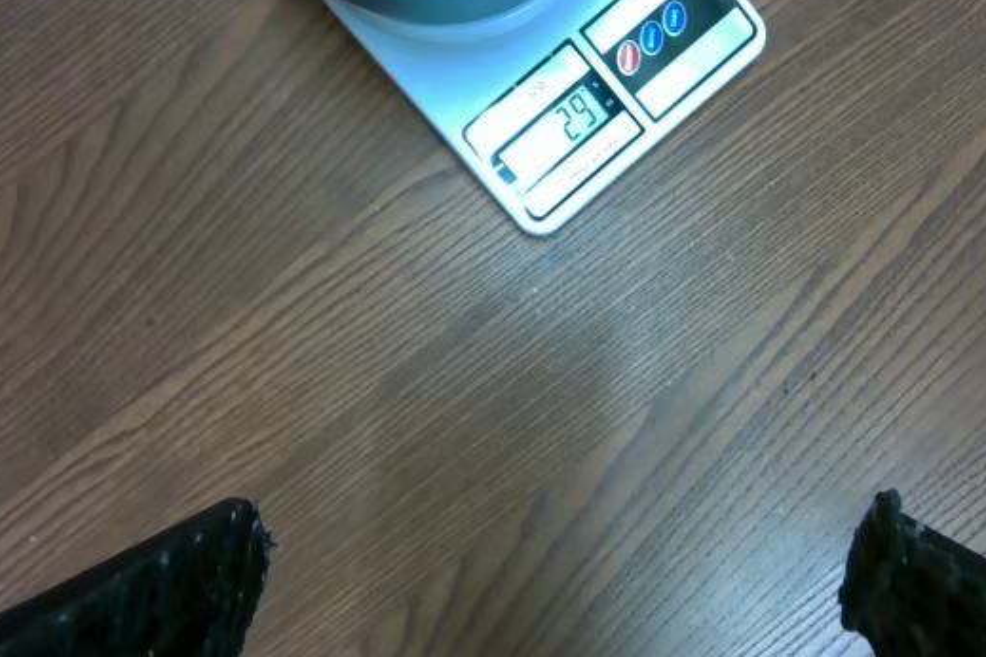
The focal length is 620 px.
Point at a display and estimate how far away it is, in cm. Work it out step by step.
Position in the image: (578, 114)
Opposite edges: (512, 172), (597, 97)
Apparent size = sqrt((597 - 512)^2 + (172 - 97)^2) = 113 px
True size: about 5.3 cm
Distance = focal length * true size / apparent size = 620 * 5.3 / 113 = 29.1 cm
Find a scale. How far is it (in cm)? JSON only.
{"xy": [553, 86], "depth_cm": 28.6}
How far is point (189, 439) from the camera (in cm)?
30.0
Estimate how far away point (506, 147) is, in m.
0.286
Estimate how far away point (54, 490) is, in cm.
29.8
